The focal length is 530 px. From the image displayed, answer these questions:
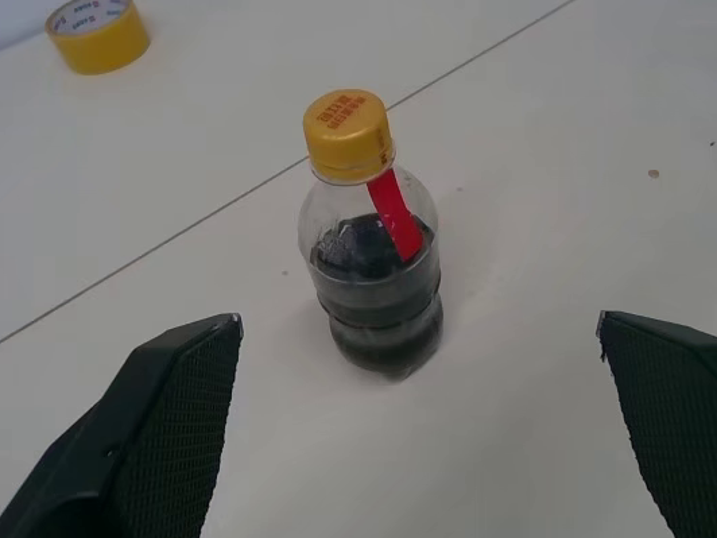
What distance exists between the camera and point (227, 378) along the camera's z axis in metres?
0.094

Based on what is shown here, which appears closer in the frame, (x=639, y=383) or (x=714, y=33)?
(x=639, y=383)

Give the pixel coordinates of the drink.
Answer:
[375,302]

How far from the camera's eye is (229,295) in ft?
1.041

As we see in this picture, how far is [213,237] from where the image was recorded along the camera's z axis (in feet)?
1.139

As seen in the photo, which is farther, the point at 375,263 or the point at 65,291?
the point at 65,291

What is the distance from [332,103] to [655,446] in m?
0.140

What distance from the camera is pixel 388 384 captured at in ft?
0.884

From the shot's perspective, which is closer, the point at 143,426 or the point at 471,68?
the point at 143,426

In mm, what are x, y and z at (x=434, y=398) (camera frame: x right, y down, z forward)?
(38, 65, 262)

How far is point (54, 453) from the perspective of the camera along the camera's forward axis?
0.205 ft

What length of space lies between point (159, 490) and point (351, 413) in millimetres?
202

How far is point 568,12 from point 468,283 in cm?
29.0

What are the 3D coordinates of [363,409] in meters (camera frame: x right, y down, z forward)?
(0.002, 0.070, 0.264)

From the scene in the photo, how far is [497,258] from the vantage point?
30.7 centimetres

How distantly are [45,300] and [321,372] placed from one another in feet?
0.620

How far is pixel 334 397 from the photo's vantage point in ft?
0.882

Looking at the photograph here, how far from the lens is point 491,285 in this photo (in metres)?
0.297
